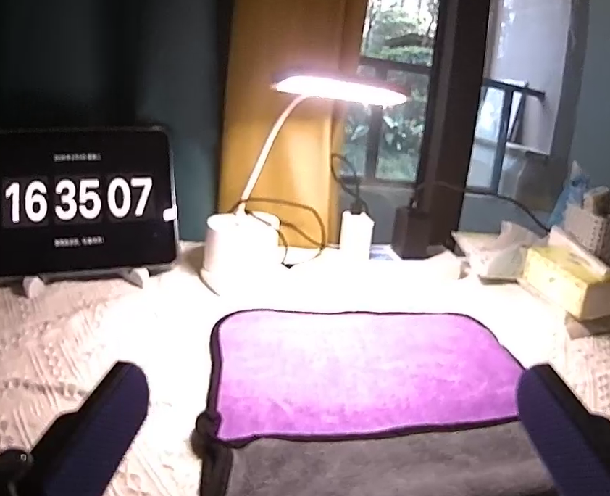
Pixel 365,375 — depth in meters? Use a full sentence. The distance between the lens and pixel 365,375 is 0.382 meters.
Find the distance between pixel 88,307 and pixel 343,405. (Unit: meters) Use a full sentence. From pixel 88,307 to pixel 343,405 it is 0.285 meters.
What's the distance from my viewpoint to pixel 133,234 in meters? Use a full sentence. The photo places pixel 133,234 at a depth of 0.514 meters.
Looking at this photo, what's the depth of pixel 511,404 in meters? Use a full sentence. The camera is separated from pixel 511,404 by 0.345 meters.
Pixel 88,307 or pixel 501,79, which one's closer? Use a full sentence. From the camera's viewpoint, the closer of pixel 501,79 and pixel 88,307 is pixel 88,307.
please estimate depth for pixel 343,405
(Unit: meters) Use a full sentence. In camera coordinates, pixel 343,405 has a depth of 0.342 meters.
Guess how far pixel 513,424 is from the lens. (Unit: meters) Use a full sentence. Pixel 513,424 lies at roughly 0.313 meters from the camera.
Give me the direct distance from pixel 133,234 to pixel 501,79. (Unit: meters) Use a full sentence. distance from pixel 133,234 to pixel 501,79 is roughly 2.773 meters
